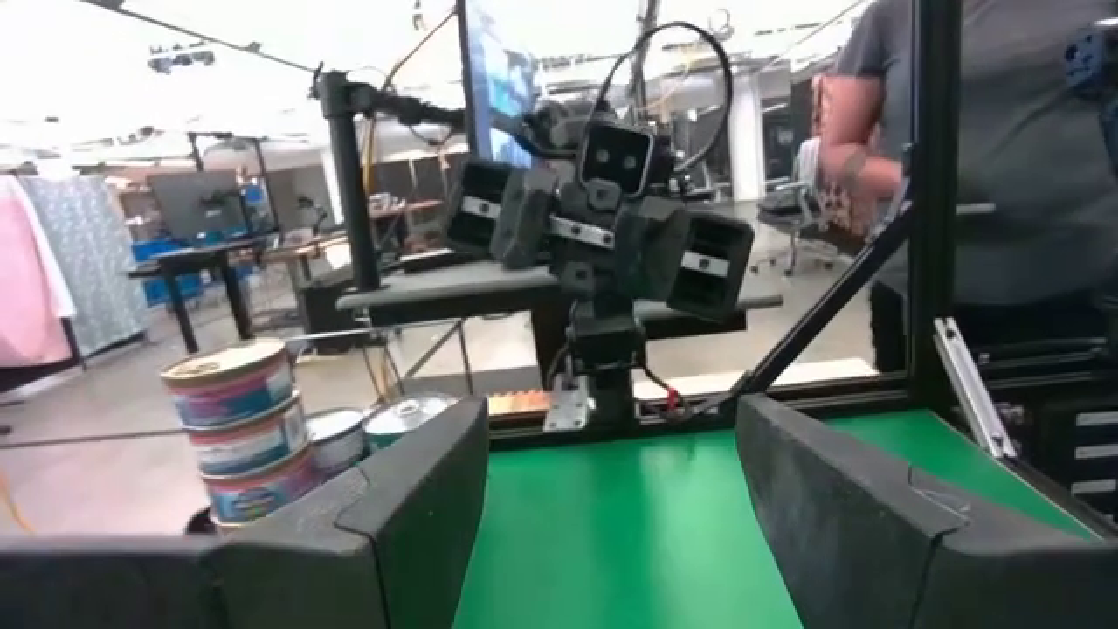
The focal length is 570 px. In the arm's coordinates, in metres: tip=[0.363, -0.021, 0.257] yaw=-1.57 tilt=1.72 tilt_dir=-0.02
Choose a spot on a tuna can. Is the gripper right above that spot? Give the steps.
Tuna can: at (250, 495)
Spot straight below the gripper: below the picture
Error right in the picture ≈ -0.267 m
Error up in the picture ≈ 0.284 m
Picture right, in the arm's axes = (cos(yaw), sin(yaw)) = (cos(-1.57), sin(-1.57)) = (0.001, -1.000)
Picture up, in the arm's axes = (-sin(yaw), cos(yaw)) = (1.000, 0.001)
Move = error right × picture right + error up × picture up = -0.267 × (0.001, -1.000) + 0.284 × (1.000, 0.001) = (0.284, 0.267) m
Goal = tip + move = (0.363, -0.021) + (0.284, 0.267) = (0.647, 0.246) m
Distance to move = √(0.284² + 0.267²) = 0.390 m
Lined up (within 0.02 m)? 0.390 ≥ 0.02, so no
